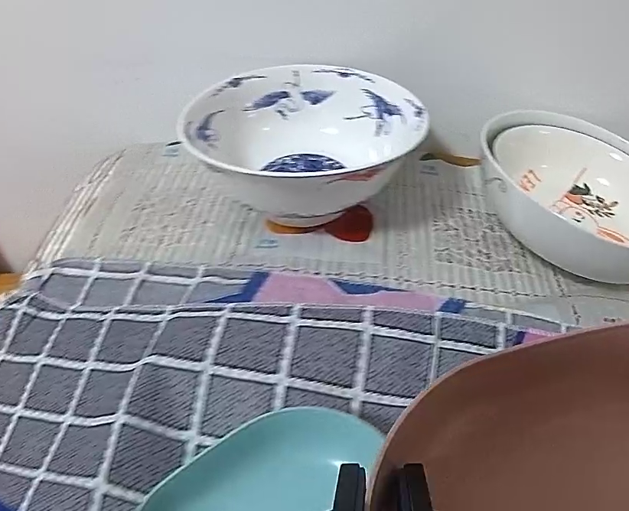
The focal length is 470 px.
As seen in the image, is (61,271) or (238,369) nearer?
(238,369)

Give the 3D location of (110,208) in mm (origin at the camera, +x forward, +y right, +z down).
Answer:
(389, -179, -48)

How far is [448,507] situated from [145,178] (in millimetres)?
392

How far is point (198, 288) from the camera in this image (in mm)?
311

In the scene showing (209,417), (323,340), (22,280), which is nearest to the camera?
(209,417)

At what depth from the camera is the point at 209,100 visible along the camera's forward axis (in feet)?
1.21

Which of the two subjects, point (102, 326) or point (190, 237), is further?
point (190, 237)

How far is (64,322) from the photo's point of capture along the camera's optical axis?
29.6 centimetres

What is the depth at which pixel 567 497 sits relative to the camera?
0.380 ft

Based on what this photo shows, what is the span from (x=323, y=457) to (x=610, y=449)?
0.13 meters

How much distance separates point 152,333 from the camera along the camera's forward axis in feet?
0.93

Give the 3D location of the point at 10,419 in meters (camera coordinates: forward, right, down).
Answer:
(0.238, -0.195, 0.088)

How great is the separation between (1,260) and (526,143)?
70.1 centimetres

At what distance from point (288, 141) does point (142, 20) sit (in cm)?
19.4

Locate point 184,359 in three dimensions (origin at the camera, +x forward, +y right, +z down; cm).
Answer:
(25.6, -7.4, 5.6)

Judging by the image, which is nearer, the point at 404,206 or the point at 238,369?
the point at 238,369

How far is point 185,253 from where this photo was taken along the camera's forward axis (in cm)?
34.7

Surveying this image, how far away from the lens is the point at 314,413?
21.5 centimetres

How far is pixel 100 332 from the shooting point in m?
0.29

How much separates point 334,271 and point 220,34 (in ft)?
0.83

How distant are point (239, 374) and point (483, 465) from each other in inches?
6.22

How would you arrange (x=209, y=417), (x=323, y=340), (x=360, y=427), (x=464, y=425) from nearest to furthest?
(x=464, y=425)
(x=360, y=427)
(x=209, y=417)
(x=323, y=340)

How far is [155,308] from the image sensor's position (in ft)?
0.98
